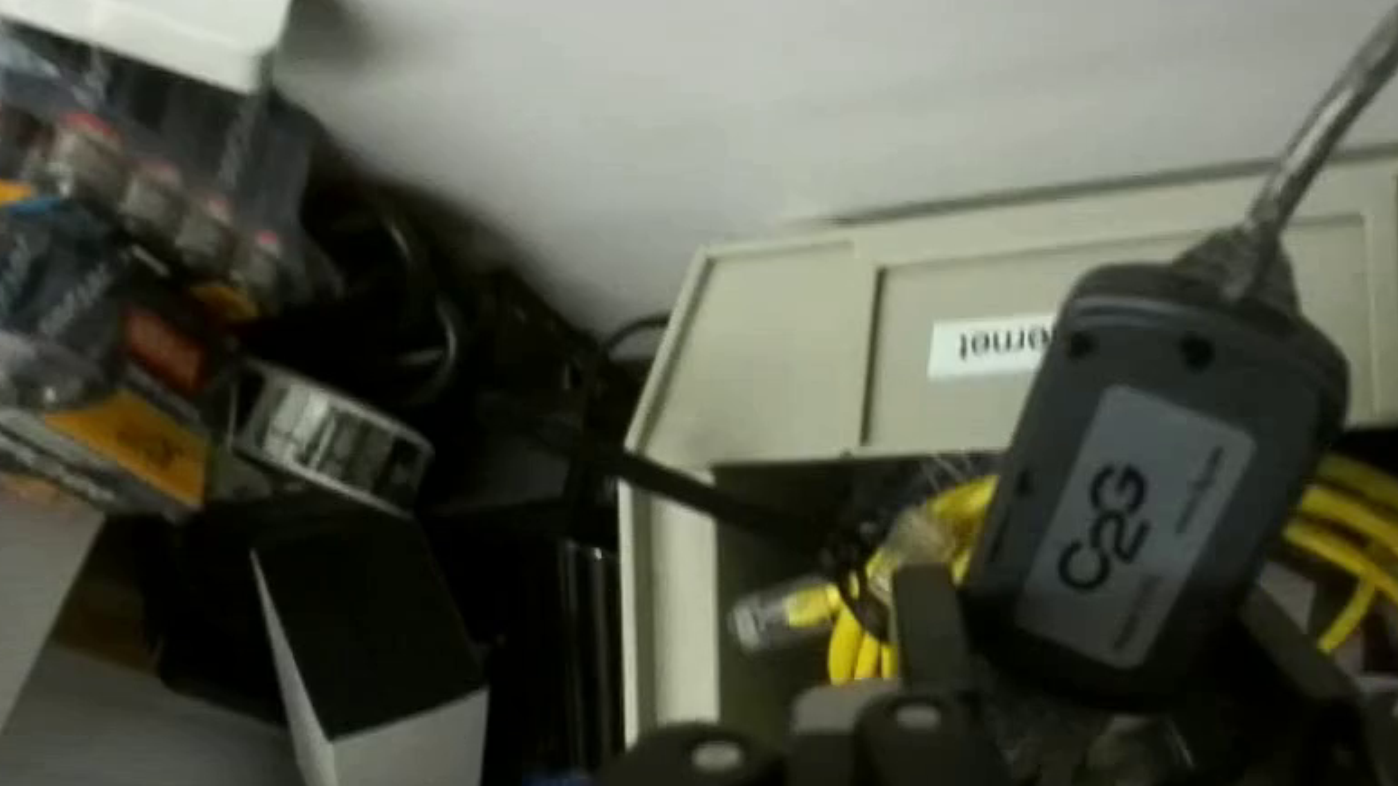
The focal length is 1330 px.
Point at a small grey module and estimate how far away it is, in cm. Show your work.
Pixel: (1162, 465)
Opposite edges: (1082, 654), (1185, 409)
Apparent span = sqrt((1185 - 1082)^2 + (654 - 409)^2) = 266 px
True span: about 3.3 cm
Depth = focal length * true span / apparent span = 1330 * 3.3 / 266 = 16.5 cm
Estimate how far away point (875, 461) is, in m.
0.28
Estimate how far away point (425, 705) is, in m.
0.37
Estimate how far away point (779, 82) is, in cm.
31.0
